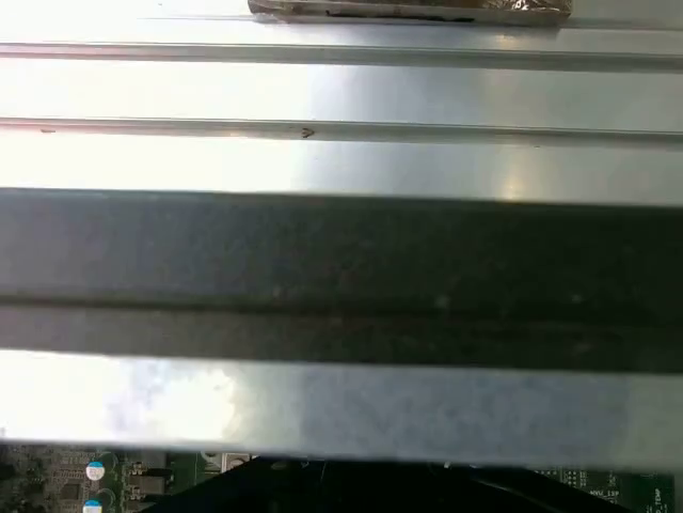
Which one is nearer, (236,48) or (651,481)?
(651,481)

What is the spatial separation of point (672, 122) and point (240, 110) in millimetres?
212

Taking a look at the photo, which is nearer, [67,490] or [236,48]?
[67,490]

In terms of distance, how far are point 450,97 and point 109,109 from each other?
0.566 feet

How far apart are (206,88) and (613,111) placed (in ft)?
0.663

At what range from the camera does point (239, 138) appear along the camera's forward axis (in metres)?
0.216

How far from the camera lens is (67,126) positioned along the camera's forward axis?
0.705ft

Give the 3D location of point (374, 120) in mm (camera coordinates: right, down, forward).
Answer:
(17, -70, 210)

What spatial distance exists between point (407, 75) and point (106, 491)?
0.232m

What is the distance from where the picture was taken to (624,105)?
206mm

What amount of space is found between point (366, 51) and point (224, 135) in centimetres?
8.3

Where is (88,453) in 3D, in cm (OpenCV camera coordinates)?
(-10.5, 8.0, 17.5)

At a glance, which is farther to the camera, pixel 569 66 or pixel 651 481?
pixel 569 66

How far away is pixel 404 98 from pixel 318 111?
0.043 metres

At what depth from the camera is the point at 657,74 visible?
0.207 metres

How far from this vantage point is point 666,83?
0.206 meters

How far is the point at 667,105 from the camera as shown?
0.205m

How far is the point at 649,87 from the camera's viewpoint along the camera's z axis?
0.206 metres

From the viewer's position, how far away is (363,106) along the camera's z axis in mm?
210

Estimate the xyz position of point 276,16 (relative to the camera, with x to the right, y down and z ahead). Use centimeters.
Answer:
(-3.2, -12.4, 21.4)

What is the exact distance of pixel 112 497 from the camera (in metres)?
0.174
